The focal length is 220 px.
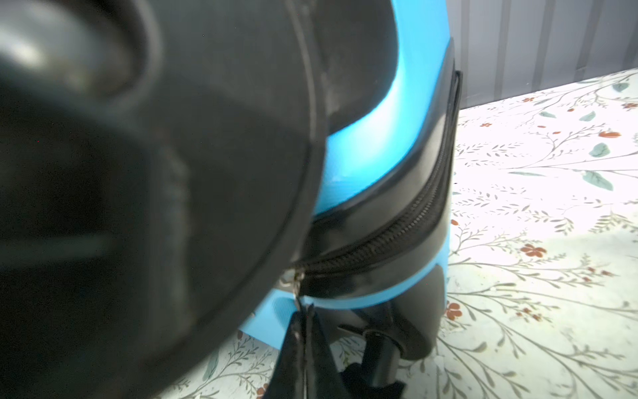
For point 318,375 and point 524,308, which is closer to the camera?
point 318,375

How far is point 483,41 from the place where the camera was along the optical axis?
403 mm

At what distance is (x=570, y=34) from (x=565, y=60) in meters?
0.037

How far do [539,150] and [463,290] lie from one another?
0.730ft

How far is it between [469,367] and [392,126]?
0.568ft

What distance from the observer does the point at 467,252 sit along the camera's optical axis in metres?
0.211

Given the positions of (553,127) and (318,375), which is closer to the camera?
(318,375)

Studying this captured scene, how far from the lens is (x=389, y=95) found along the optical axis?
0.065 metres

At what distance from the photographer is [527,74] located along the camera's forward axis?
411mm

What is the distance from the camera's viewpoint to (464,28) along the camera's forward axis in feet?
1.314

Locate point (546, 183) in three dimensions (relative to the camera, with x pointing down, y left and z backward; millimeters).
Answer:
(-11, -255, -238)

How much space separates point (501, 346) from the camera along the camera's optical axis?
15.2cm

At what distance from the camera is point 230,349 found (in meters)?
0.220

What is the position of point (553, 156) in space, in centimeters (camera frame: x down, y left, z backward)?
(-4.3, -29.1, -26.4)

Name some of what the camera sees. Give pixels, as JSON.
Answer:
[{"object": "black zipper", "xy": [397, 234]}, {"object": "blurred black wheel", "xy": [138, 207]}]

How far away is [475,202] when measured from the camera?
0.253 meters

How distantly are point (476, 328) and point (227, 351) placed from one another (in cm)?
21.7

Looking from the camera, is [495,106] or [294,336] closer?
[294,336]
